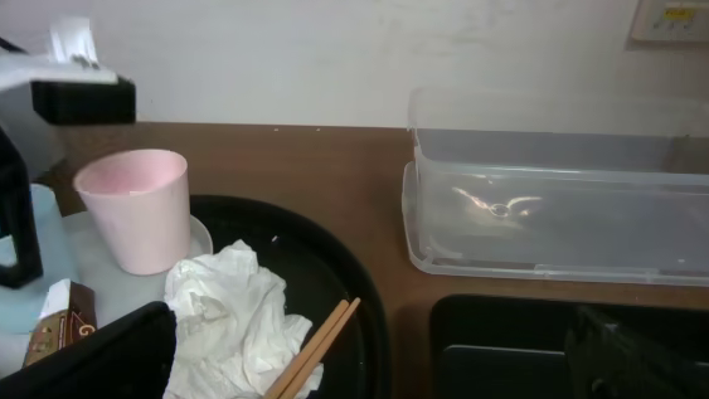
If an object sitting exactly at the photo's centre swapped places with the light blue cup at (6, 307), which way would the light blue cup at (6, 307) move, left or right?
right
Which sideways nudge to the pink cup at (154, 212) is the risky one with the light blue cup at (6, 307) nearby, left or right from the camera's view?
left
If the robot's rightward approach in the camera view was meant to end in line with the pink cup at (154, 212), which error did it make, overshot or stopped short?
overshot
